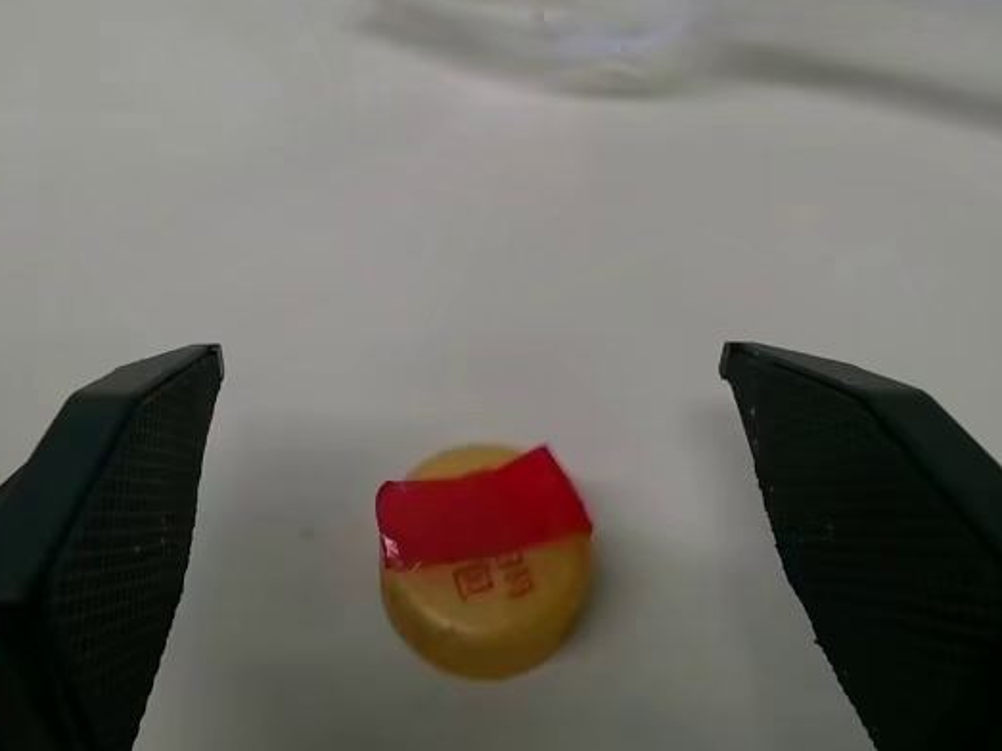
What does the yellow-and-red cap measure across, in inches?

1.2 inches

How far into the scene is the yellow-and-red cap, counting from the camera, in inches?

4.2 inches

